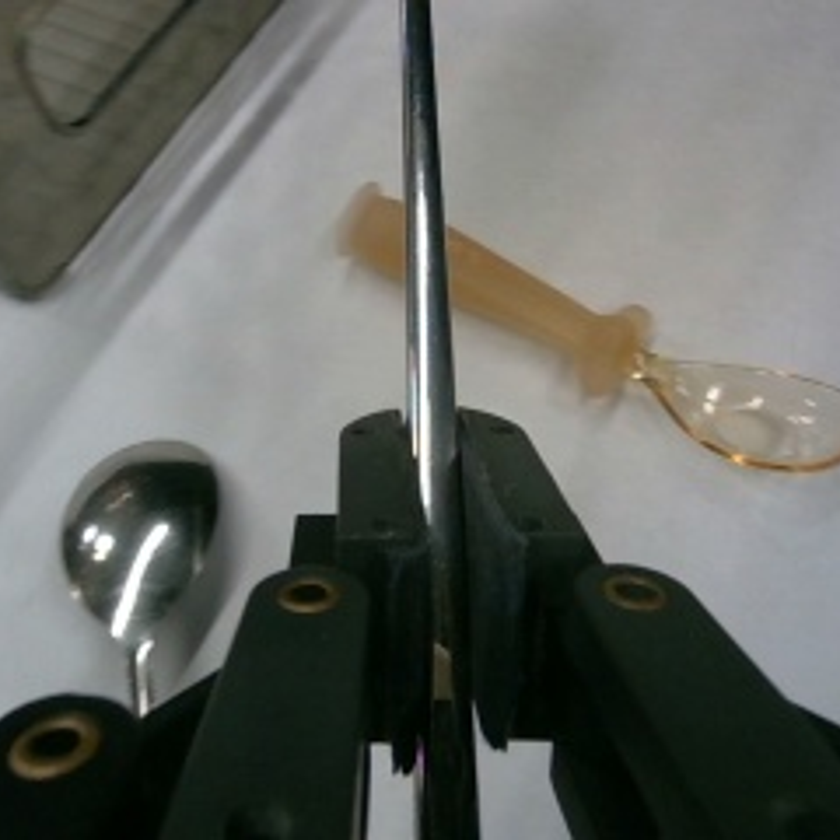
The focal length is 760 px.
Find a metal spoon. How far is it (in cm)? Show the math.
Location: (141, 533)
Opposite edges: (62, 540), (186, 588)
Size in the image = √((186 - 62)² + (588 - 540)²) = 133 px
Real size ≈ 3.0 cm
Distance from the camera = focal length · real size / size in the image = 760 · 3.0 / 133 = 17.1 cm
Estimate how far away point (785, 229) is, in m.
0.199
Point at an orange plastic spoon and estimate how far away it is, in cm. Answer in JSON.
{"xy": [603, 330], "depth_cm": 18.1}
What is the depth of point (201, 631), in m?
0.170
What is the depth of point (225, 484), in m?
0.184
